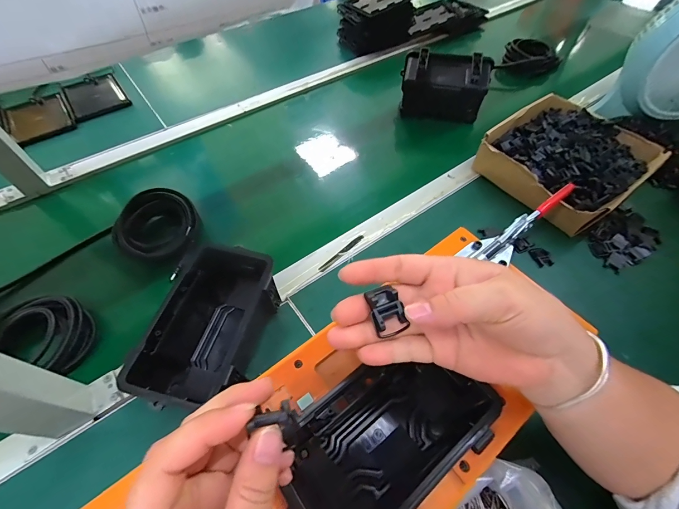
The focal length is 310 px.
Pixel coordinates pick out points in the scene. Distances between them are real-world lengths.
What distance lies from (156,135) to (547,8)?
136.7 cm

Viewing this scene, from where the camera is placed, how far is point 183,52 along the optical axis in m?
0.90

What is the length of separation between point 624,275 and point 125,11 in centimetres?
63.1

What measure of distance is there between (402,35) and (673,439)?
915mm

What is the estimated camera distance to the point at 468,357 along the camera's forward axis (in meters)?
0.20

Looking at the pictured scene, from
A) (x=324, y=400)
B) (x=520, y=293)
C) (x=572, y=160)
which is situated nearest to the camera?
(x=520, y=293)

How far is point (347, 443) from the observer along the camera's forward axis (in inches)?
12.18

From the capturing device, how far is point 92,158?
57.9 centimetres

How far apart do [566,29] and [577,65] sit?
0.706ft

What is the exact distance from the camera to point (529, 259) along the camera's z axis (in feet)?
1.53

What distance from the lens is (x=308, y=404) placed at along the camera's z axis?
258mm

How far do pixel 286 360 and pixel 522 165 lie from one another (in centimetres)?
44.0

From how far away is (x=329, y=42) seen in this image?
98.2 cm

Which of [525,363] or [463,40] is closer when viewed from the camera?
[525,363]

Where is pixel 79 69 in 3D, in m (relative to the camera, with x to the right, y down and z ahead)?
(-0.155, -0.110, 0.186)

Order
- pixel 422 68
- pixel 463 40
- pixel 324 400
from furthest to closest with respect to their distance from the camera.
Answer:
pixel 463 40, pixel 422 68, pixel 324 400

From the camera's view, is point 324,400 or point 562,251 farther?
point 562,251

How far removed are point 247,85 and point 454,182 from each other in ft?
2.06

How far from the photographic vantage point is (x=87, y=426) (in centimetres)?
34.6

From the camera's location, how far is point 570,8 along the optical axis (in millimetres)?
1109

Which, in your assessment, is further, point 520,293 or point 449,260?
point 449,260

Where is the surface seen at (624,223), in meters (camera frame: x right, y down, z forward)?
(0.441, -0.048, 0.485)

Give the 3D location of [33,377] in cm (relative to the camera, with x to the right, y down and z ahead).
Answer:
(-28.3, 11.4, 29.0)
